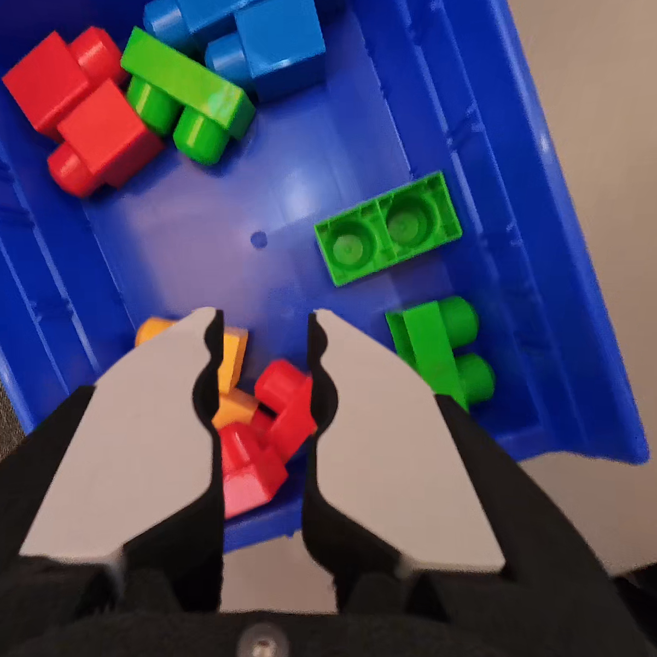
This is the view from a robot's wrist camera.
Seen from the camera, the spot at pixel (182, 140) lies at a depth of 22.3 cm.
The segment joining the spot at pixel (161, 557) and the spot at pixel (182, 140) has a length of 21.4 cm.
In the comparison between the spot at pixel (485, 384) and the spot at pixel (161, 557), the closer to the camera is the spot at pixel (161, 557).
The spot at pixel (516, 108) is at a depth of 16.0 cm.
Measured from the camera, the spot at pixel (81, 112) is 21.3 cm away.
Between the spot at pixel (485, 384) and the spot at pixel (484, 275), the distance is 5.8 cm.
